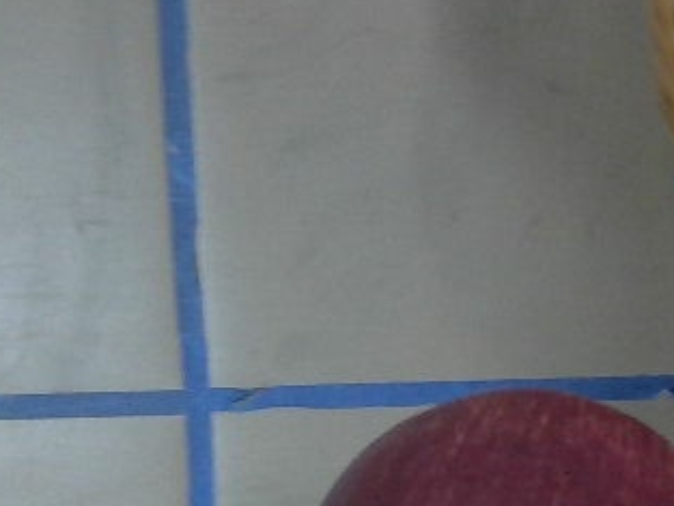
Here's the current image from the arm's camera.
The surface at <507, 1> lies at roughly 33.1 cm from the camera.
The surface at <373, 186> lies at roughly 35.1 cm from the camera.
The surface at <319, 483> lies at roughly 38.7 cm from the camera.
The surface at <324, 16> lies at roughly 33.4 cm from the camera.
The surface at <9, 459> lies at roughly 38.6 cm from the camera.
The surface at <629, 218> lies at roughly 35.2 cm from the camera.
